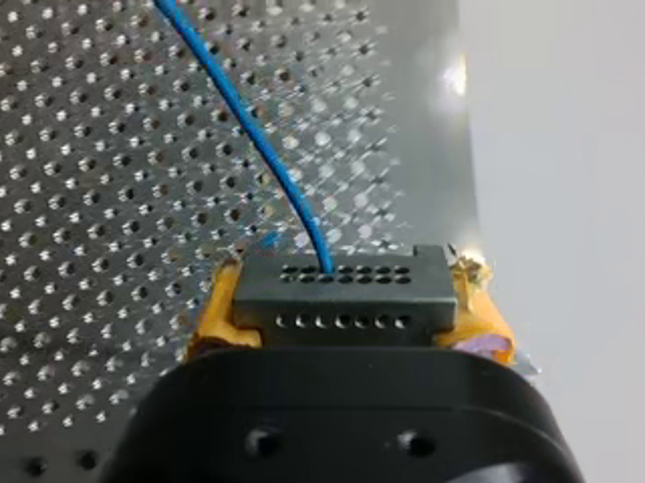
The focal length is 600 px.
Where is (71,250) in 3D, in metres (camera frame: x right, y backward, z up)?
(-0.149, -0.365, -0.005)

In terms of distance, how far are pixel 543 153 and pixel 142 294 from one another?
26.4 centimetres

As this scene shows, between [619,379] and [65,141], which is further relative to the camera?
[619,379]

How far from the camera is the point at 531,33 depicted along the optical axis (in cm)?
37.5

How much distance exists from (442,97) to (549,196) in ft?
0.304

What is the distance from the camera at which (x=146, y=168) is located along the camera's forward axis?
1.199ft

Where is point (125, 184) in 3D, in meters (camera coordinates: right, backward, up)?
(-0.117, -0.365, 0.034)

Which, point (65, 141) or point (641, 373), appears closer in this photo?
point (65, 141)

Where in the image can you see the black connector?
(341, 292)

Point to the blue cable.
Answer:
(250, 131)

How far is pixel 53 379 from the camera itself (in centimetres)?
36.7

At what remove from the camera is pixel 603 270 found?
1.257 feet

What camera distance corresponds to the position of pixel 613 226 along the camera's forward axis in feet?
1.253

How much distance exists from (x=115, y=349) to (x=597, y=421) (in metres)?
0.309

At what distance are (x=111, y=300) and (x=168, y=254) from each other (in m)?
0.044

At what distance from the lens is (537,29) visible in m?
0.375

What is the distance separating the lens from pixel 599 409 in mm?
389

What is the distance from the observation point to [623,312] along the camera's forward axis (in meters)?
0.385
